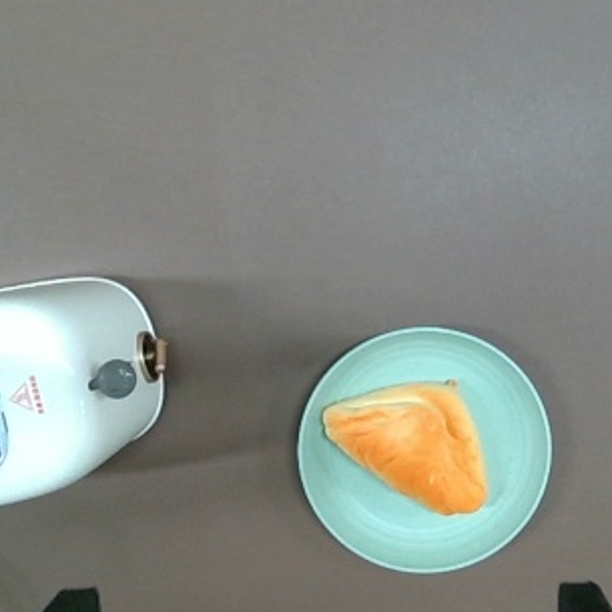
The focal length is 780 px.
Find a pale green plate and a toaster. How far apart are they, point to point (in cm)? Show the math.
Pale green plate: at (384, 526), depth: about 63.2 cm
Toaster: at (63, 390), depth: about 46.8 cm
Gap in the image plane: about 23.3 cm
Depth gap = 63.2 - 46.8 = 16.4 cm
Total distance = sqrt(gap in the image plane^2 + depth gap^2) = sqrt(23.3^2 + 16.4^2) = 28.5 cm
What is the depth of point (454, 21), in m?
0.597
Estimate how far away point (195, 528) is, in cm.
64.3
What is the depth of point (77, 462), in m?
0.478
